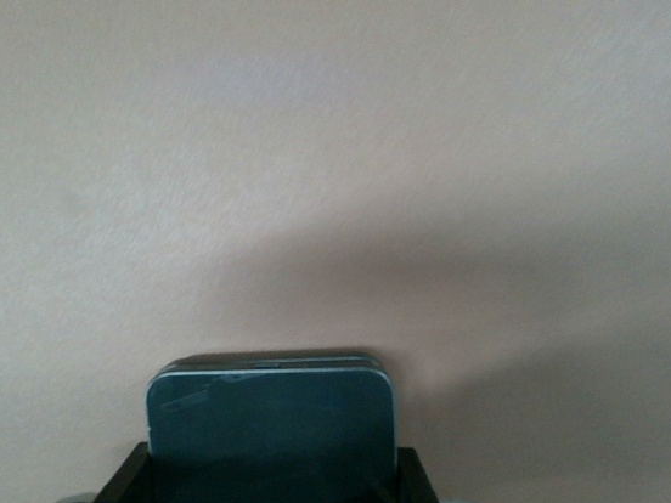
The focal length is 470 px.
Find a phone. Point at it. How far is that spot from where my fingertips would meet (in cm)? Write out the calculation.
Where the fingertips would meet: pixel (280, 464), depth ≈ 16.4 cm
Phone: pixel (272, 446), depth ≈ 13.7 cm
Ahead = object depth − fingertip depth = 13.7 − 16.4 = -2.7 cm
Right of the fingertips ≈ -0.1 cm
Down from the fingertips ≈ -1.5 cm
Distance = √(ahead² + right² + down²) = √((-2.7)² + (-0.1)² + (-1.5)²) = 3.1 cm
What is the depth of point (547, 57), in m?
0.140
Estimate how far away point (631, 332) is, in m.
0.147
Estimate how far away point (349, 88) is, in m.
0.144
